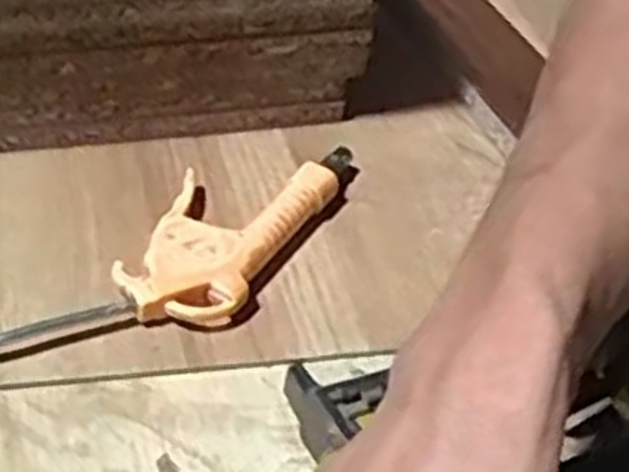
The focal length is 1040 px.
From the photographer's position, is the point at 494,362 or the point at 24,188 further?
the point at 24,188

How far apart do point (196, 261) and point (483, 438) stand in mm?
223

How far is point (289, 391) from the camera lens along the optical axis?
0.443 m

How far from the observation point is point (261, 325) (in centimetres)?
48.9

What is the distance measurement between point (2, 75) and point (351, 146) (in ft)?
0.639

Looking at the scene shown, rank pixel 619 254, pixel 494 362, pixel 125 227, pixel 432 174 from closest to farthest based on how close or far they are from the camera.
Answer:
1. pixel 494 362
2. pixel 619 254
3. pixel 125 227
4. pixel 432 174

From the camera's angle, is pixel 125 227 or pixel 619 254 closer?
pixel 619 254

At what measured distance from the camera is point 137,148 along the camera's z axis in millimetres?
564

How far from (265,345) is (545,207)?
0.184 meters

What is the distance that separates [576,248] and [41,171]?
12.46 inches

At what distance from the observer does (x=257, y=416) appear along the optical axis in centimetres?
45.1

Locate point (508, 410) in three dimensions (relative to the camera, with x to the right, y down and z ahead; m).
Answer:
(0.052, 0.047, 0.290)

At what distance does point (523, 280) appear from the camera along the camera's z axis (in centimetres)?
31.4

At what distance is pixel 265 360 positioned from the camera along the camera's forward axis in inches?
18.69

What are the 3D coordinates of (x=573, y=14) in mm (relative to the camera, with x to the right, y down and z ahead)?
(93, -80, 397)

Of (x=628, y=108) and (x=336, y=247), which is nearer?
(x=628, y=108)

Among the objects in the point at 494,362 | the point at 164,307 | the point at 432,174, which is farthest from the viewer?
the point at 432,174

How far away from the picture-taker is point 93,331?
18.13 inches

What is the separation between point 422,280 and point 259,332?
89 mm

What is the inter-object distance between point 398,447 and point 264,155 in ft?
1.020

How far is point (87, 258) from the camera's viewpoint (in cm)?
50.0

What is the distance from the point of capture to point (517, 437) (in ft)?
0.944

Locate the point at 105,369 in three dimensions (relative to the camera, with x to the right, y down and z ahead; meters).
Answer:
(-0.093, 0.059, 0.453)
